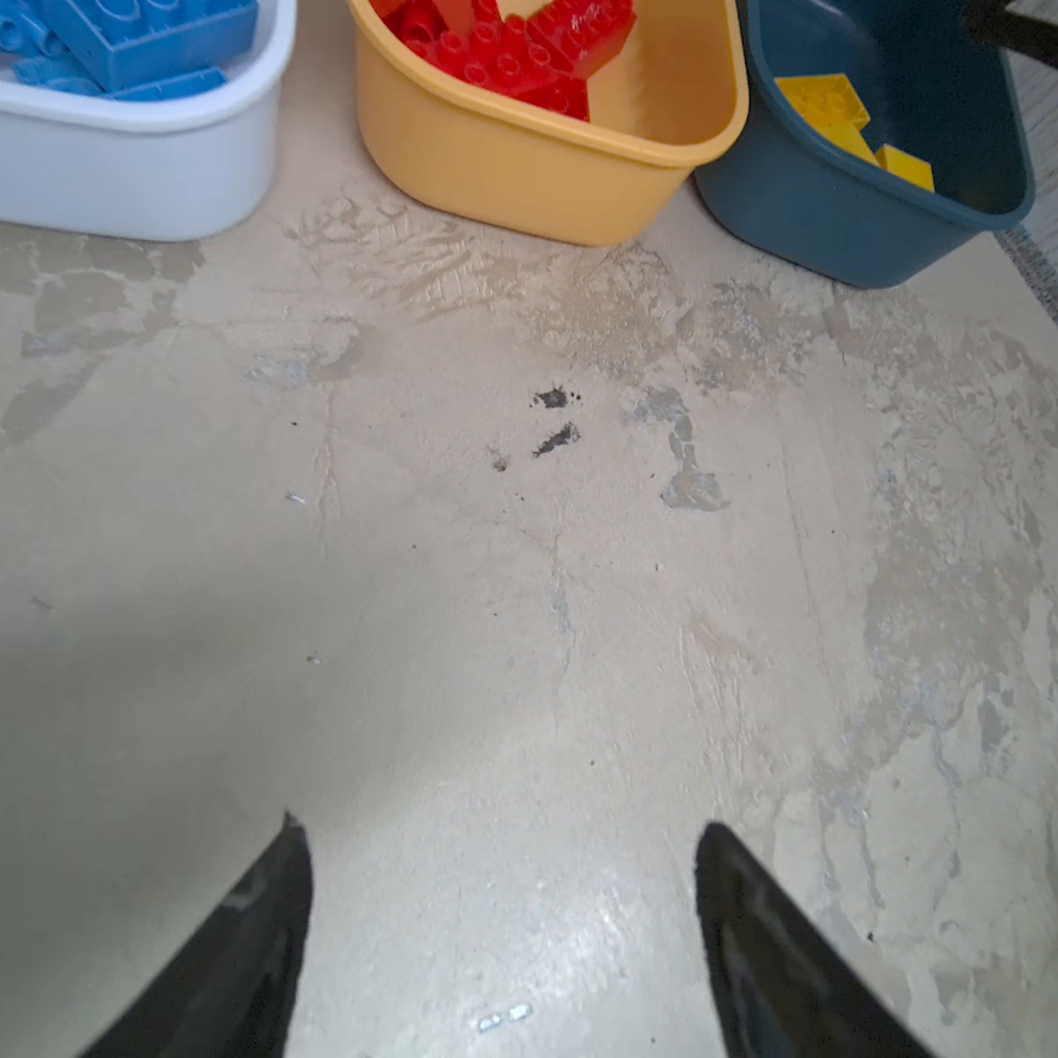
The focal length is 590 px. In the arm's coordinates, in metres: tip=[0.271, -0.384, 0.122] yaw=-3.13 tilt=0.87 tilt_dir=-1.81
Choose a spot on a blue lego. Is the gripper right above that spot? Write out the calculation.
Blue lego: pixel (139, 41)
Going straight down, the gripper lands at: (405, 804)
Error right in the image ≈ -0.105 m
Error up in the image ≈ 0.223 m
Image right, in the arm's axes = (cos(yaw), sin(yaw)) = (cos(-3.13), sin(-3.13)) = (-1.000, -0.012)
Image up, in the arm's axes = (-sin(yaw), cos(yaw)) = (0.012, -1.000)
Move = error right × image right + error up × image up = -0.105 × (-1.000, -0.012) + 0.223 × (0.012, -1.000) = (0.108, -0.222) m
New position = tip + move = (0.271, -0.384) + (0.108, -0.222) = (0.379, -0.606) m
Length of the move = √(0.108² + (-0.222)²) = 0.247 m
Lined up (within 0.02 m)? 0.247 ≥ 0.02, so no
